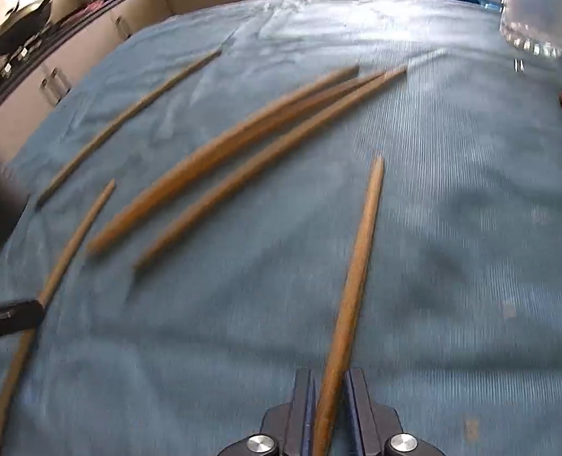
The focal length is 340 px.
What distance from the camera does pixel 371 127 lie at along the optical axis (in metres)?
0.199

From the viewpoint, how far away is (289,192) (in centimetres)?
18.0

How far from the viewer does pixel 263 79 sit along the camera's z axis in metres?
0.262

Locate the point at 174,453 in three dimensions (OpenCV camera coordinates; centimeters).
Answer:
(-4.9, 9.2, 11.2)

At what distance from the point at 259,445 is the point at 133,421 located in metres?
0.091

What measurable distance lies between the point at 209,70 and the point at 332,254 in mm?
248

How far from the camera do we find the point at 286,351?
0.130 meters

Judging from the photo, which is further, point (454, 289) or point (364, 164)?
point (364, 164)

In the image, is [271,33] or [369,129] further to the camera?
[271,33]

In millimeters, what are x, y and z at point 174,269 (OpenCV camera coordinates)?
(-56, 20, 168)

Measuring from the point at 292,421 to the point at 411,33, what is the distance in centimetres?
34.8

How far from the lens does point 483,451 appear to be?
85mm

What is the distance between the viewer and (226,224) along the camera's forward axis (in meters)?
0.177

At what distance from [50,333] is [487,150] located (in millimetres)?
292

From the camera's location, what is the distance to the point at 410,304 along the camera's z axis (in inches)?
5.08

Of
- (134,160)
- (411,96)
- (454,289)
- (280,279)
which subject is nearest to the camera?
(454,289)

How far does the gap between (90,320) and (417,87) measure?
265mm

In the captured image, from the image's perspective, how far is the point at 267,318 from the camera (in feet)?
0.460

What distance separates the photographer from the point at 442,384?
10.6 centimetres

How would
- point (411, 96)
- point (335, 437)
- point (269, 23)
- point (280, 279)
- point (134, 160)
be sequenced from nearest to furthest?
point (335, 437)
point (280, 279)
point (411, 96)
point (134, 160)
point (269, 23)

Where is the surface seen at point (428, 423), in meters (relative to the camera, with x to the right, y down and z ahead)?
(0.054, 0.071, 0.098)

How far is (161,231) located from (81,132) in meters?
0.225

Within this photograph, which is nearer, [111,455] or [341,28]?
[111,455]
